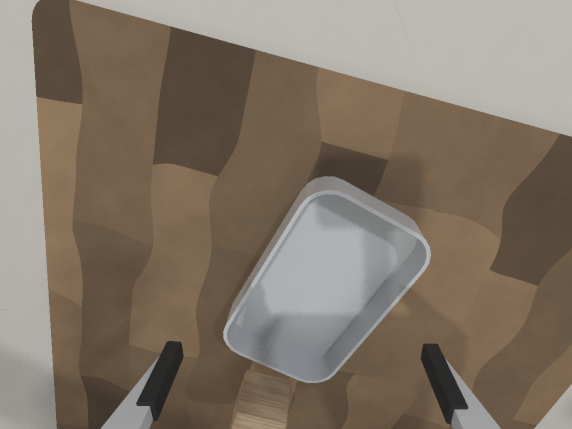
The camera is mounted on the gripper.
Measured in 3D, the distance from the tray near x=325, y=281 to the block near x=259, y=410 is 11.7 cm.
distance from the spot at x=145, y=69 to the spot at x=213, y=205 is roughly 9.3 cm
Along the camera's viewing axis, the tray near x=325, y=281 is 25.6 cm out.
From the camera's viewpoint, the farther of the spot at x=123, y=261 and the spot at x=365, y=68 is the spot at x=123, y=261.
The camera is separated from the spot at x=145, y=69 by 20.4 cm.
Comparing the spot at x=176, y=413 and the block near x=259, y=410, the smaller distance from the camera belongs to the block near x=259, y=410.
